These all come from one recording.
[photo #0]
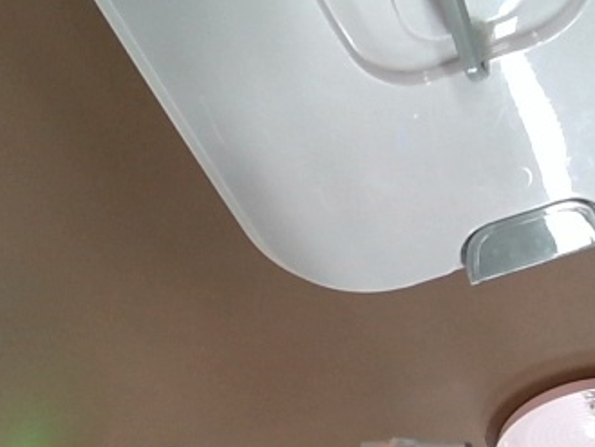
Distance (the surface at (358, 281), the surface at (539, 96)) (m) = 0.114
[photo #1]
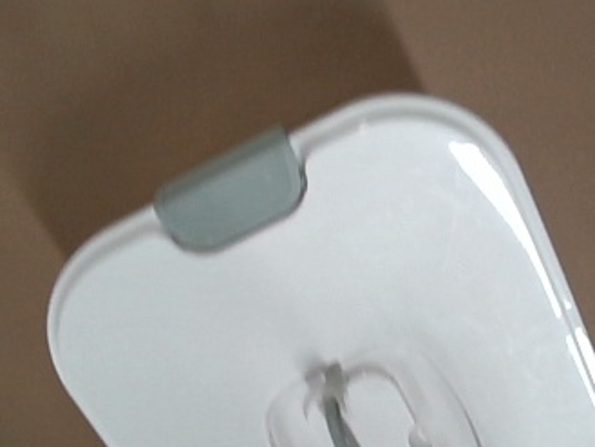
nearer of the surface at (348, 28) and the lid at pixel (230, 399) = lid at pixel (230, 399)
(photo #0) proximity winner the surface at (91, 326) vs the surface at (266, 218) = surface at (266, 218)
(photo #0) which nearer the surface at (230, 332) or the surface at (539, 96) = surface at (539, 96)
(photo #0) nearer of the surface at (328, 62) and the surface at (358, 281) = surface at (328, 62)
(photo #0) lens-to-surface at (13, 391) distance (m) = 0.621
